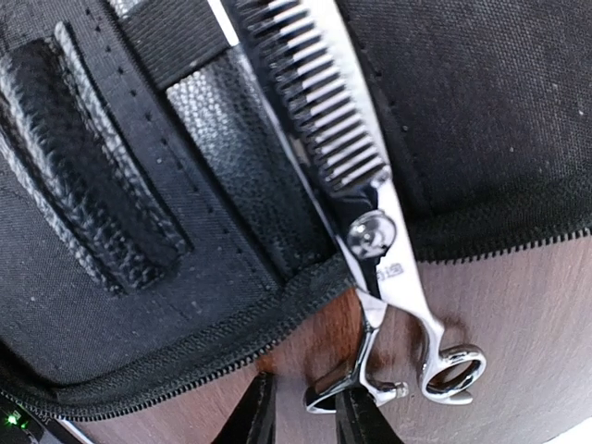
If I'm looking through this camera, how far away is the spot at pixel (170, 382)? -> Somewhere near 0.065 m.
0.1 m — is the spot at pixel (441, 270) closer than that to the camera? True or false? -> True
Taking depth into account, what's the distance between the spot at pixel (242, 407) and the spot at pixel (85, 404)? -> Roughly 0.046 m in a straight line.
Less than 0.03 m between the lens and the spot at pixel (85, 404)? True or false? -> False
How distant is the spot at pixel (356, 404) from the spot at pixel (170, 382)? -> 0.047 m
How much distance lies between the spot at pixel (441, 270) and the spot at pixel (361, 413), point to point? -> It comes to 0.042 m.
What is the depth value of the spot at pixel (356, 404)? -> Roughly 0.071 m.
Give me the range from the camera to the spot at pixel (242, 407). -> I'd estimate 0.071 m.
